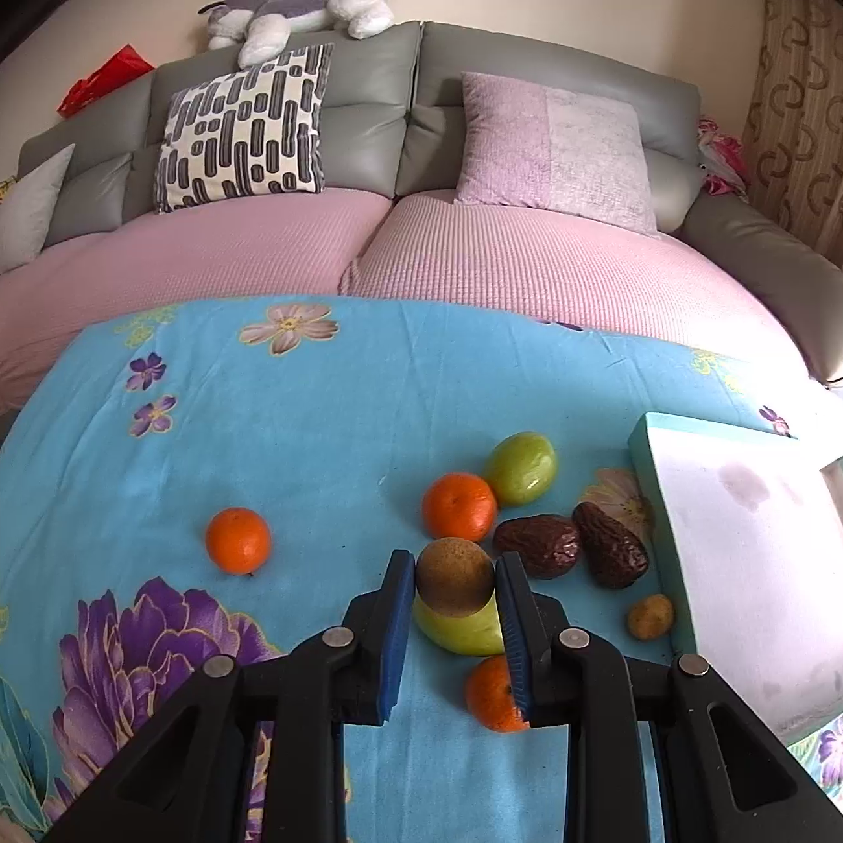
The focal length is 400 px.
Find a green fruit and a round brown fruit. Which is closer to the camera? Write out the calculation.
Green fruit: pixel (524, 463), depth ≈ 21.6 cm
Round brown fruit: pixel (452, 572), depth ≈ 11.5 cm
Depths: 11.5 < 21.6
Closer to the camera: round brown fruit
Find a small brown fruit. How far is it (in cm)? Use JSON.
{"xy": [546, 543], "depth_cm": 19.1}
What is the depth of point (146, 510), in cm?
19.2
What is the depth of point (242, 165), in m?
0.531
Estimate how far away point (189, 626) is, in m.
0.156
